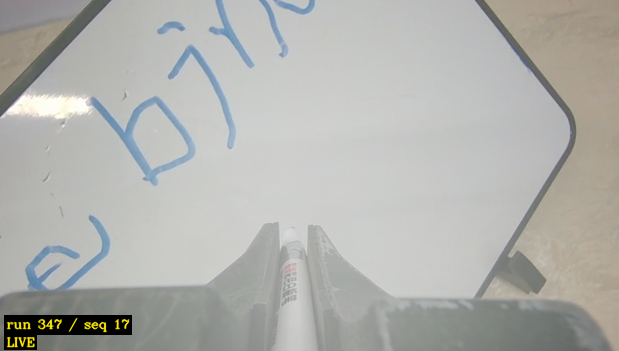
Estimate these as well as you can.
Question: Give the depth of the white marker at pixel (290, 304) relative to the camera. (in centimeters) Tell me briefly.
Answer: The white marker at pixel (290, 304) sits about 8.6 centimeters away.

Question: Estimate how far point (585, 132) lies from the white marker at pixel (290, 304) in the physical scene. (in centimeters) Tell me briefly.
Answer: It's about 33.9 centimeters.

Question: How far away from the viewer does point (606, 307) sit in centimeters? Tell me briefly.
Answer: About 26.8 centimeters from the camera.

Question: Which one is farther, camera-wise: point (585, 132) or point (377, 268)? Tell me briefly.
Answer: Point (585, 132) is further.

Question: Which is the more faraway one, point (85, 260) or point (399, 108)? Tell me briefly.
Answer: Point (399, 108) is the farther one.

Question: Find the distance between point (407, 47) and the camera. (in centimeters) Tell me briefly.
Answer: The depth is 23.9 centimeters.

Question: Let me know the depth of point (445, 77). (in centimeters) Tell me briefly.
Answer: Somewhere near 25.1 centimeters.

